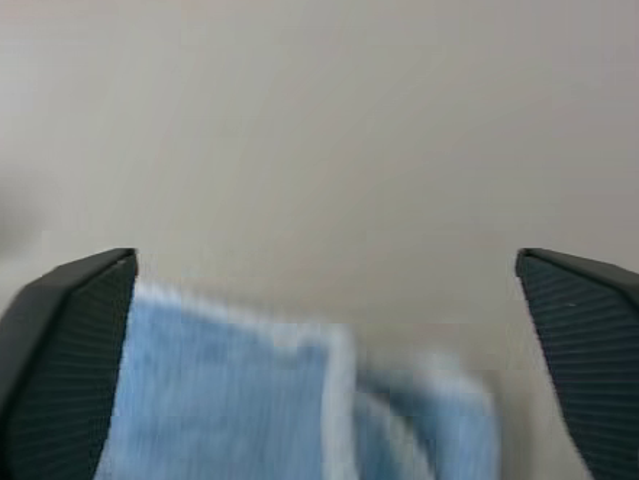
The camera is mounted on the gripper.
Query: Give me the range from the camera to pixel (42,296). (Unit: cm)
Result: about 7.1 cm
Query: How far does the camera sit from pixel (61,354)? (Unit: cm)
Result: about 6.7 cm
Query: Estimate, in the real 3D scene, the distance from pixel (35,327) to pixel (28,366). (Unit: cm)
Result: about 0.6 cm
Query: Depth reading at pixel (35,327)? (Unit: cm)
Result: about 6.5 cm
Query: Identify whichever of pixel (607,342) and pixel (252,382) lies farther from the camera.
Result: pixel (252,382)
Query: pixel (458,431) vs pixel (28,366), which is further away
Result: pixel (458,431)
